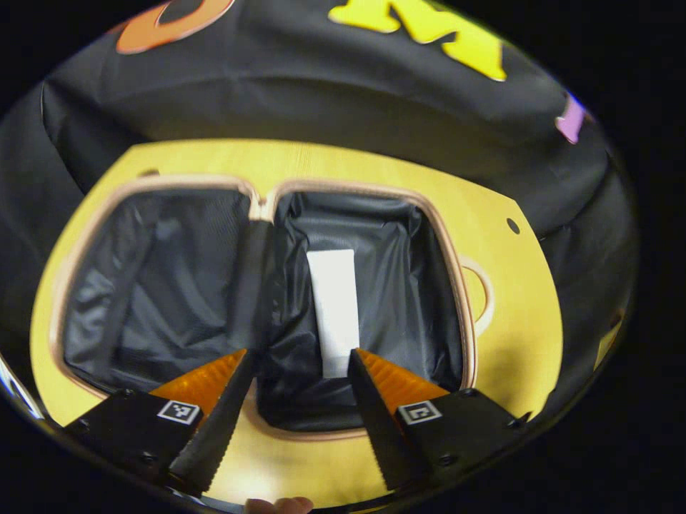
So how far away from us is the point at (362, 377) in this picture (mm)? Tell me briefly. I'd estimate 113 mm.
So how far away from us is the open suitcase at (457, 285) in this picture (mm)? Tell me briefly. I'd estimate 233 mm.
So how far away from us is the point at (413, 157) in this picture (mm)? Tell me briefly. I'd estimate 442 mm.
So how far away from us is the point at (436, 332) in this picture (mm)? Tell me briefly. I'd estimate 238 mm.
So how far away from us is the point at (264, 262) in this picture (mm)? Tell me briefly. I'd estimate 184 mm.
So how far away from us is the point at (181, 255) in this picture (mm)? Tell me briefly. I'd estimate 194 mm.
